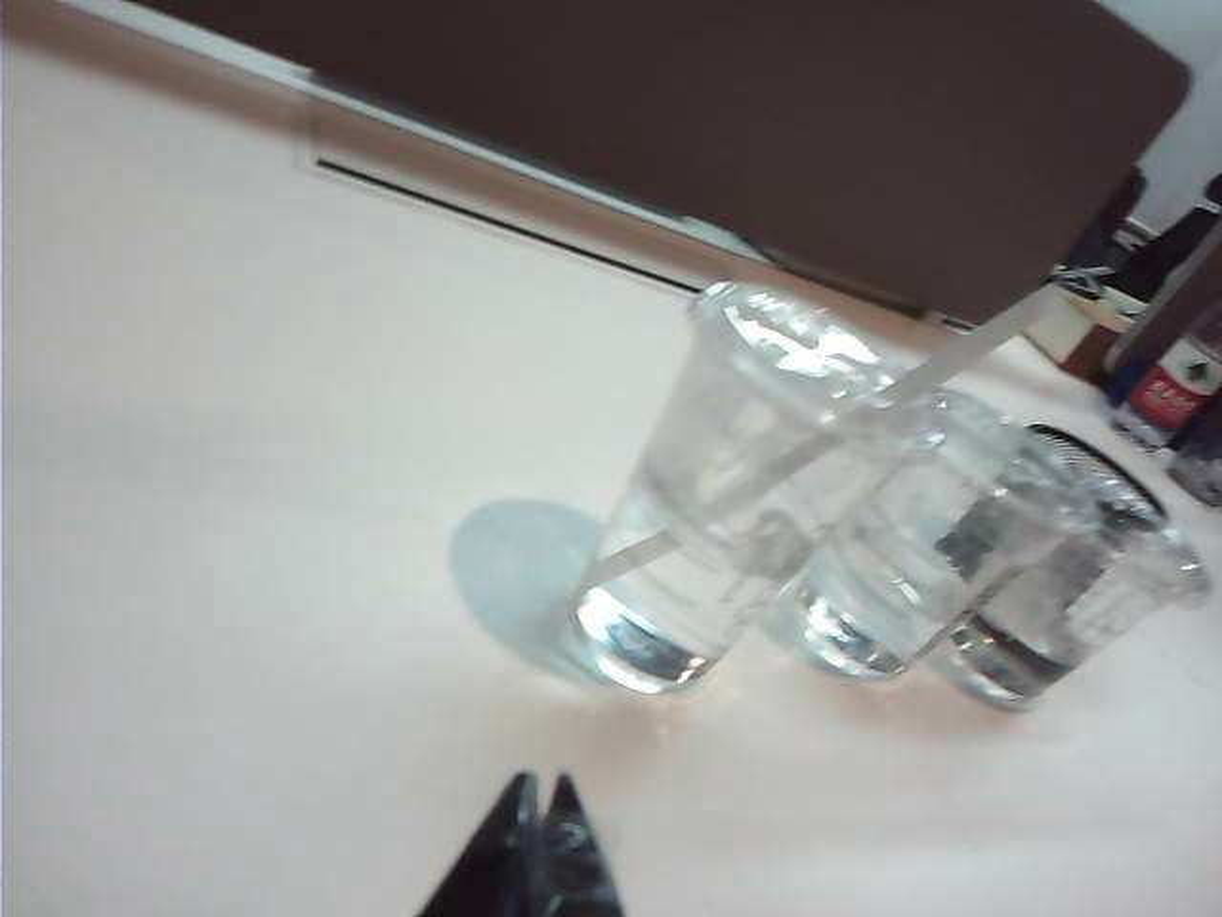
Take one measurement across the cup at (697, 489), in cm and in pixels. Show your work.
True span ≈ 15.8 cm
Opposite edges: (573, 622), (848, 330)
Apparent span = √((848 - 573)² + (622 - 330)²) = 401 px
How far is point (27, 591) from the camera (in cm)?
26.2
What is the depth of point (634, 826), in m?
0.295
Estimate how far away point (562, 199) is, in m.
0.764
